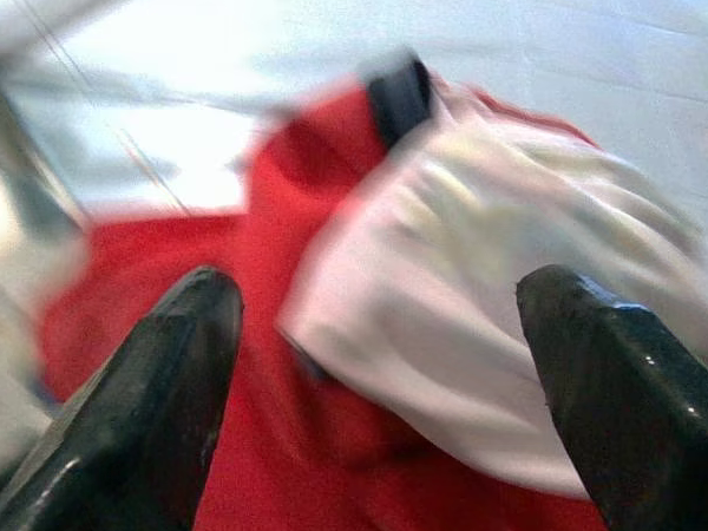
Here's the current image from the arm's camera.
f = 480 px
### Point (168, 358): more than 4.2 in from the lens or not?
no

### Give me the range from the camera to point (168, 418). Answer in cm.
6.3

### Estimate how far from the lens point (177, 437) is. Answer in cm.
6.6

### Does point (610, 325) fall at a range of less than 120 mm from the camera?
yes

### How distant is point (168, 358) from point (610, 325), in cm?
6.5

